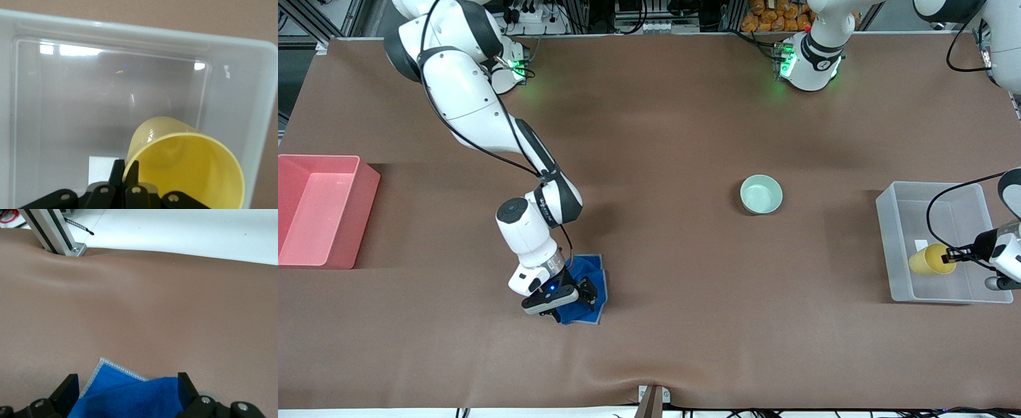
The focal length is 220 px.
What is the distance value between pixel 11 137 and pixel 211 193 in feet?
0.72

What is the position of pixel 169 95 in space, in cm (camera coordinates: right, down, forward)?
(3.4, -1.0, 25.5)

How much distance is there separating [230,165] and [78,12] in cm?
20.5

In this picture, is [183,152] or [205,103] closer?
[183,152]

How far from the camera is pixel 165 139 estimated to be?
219mm

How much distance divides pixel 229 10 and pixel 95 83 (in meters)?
0.17

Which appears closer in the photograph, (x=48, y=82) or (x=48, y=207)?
(x=48, y=207)

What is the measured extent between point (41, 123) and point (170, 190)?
0.16m

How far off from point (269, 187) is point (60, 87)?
282mm

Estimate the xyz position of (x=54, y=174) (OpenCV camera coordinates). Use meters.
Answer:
(-0.101, 0.083, 0.270)

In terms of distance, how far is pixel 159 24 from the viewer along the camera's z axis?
24.0 centimetres

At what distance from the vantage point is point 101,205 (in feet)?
0.34

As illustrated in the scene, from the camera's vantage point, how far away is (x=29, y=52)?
24.0 cm

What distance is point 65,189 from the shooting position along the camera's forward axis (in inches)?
4.59

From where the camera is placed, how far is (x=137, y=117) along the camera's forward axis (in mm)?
259

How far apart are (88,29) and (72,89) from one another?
96 mm

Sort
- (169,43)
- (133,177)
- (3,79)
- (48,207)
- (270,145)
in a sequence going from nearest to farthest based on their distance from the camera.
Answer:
(48,207), (133,177), (169,43), (3,79), (270,145)

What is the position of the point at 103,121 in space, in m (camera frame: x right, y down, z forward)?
(-0.041, 0.019, 0.259)

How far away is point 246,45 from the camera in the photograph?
156mm

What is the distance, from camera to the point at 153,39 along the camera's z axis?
0.20 m

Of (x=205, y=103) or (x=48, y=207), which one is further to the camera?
(x=205, y=103)

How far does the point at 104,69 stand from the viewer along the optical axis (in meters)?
0.25

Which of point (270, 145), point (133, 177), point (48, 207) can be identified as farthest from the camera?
point (270, 145)
